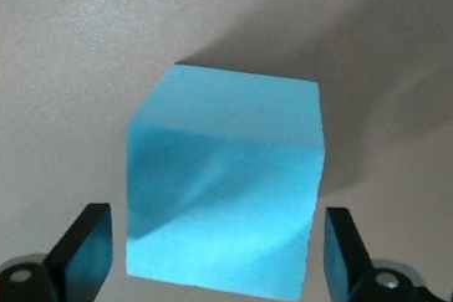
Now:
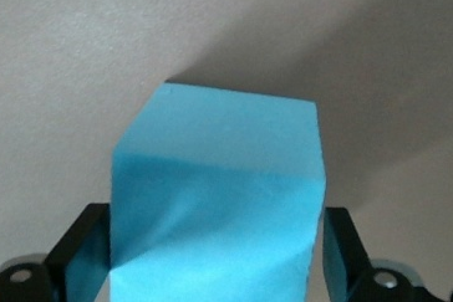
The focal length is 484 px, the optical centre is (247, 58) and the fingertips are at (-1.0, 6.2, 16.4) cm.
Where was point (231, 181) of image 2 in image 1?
[237, 151]
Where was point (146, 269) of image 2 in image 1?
[159, 233]
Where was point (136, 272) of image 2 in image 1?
[150, 236]
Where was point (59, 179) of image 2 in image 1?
[78, 156]
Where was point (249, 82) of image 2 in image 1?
[257, 64]
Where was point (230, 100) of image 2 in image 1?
[238, 79]
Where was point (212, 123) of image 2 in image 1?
[220, 100]
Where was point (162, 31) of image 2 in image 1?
[176, 16]
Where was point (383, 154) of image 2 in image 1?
[384, 133]
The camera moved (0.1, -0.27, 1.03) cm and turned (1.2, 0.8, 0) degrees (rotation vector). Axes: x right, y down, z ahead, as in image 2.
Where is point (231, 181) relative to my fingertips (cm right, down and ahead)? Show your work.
Same point in image 1: (237, 151)
Lens distortion: small
With the camera's turn undone = (237, 151) rotated by (-1.2, -0.8, 0) degrees = (230, 162)
Disparity in y = 162 − 181 = -19 px
Pixels from centre = 162 − 58 = 104 px
Depth = (focal length × move down − pixels from centre × move ahead) / disparity = (484 × (-0.27) − 104 × 1.03) / (-19) = (-130.68 − 107.12) / (-19) = -237.8 / (-19) = 12.5 cm
Right of the camera = (x − centre x) × depth / focal length = (231 − 247) × 12.5 / 484 = -0.4 cm
Down from the camera = (y − centre y) × depth / focal length = (181 − 58) × 12.5 / 484 = 3.2 cm
Offset = (right, down, depth) − fingertips = (-0.4, 3.2, 12.5) − (-1.0, 6.2, 16.4) = (0.6, -3.0, -3.9) cm
Would closing now pinch that exact spot? no
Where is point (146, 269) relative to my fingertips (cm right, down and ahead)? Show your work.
Same point in image 1: (159, 233)
Lens distortion: small
With the camera's turn undone = (159, 233) rotated by (-1.2, -0.8, 0) degrees = (151, 245)
Disparity in y = 245 − 269 = -24 px
Pixels from centre = 245 − 58 = 187 px
Depth = (focal length × move down − pixels from centre × move ahead) / disparity = (484 × (-0.27) − 187 × 1.03) / (-24) = (-130.68 − 192.61) / (-24) = -323.29 / (-24) = 13.5 cm
Right of the camera = (x − centre x) × depth / focal length = (146 − 247) × 13.5 / 484 = -2.8 cm
Down from the camera = (y − centre y) × depth / focal length = (269 − 58) × 13.5 / 484 = 5.9 cm
Offset = (right, down, depth) − fingertips = (-2.8, 5.9, 13.5) − (-1.0, 6.2, 16.4) = (-1.8, -0.3, -2.9) cm
Would closing now pinch that exact spot? maybe
